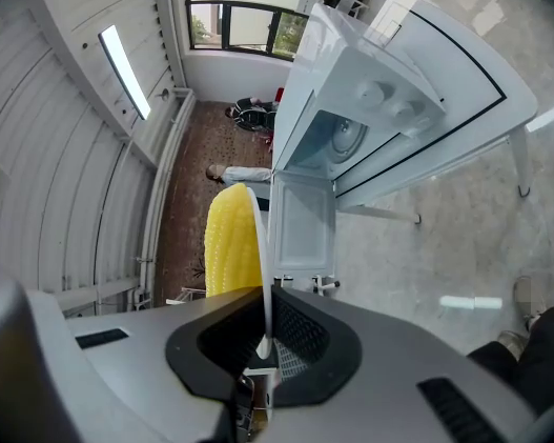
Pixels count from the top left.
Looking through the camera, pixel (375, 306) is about 1.17 metres away.
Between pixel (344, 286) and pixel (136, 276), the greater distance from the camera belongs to pixel (136, 276).
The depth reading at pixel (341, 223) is 1.81 metres.
